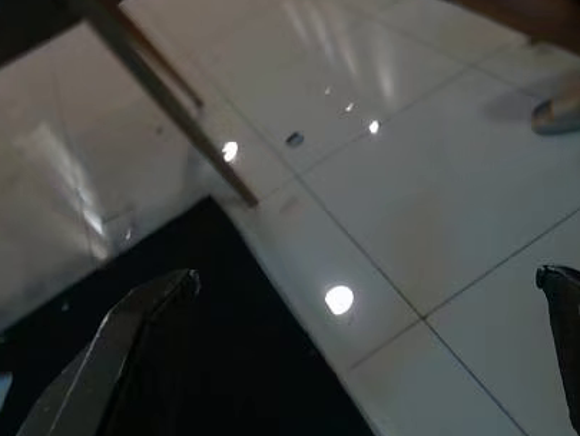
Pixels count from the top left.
Input: Tell me which of the spot at pixel [288, 299] and the spot at pixel [133, 397] sits nearer to the lens.
Output: spot at pixel [133, 397]
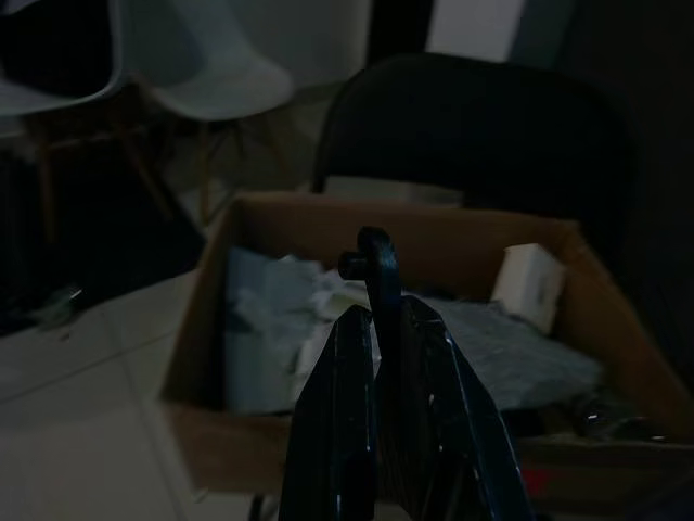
Input: Tell me which of the spot at pixel [577, 354] and the spot at pixel [306, 419] sits nearer to the lens.
Output: spot at pixel [306, 419]
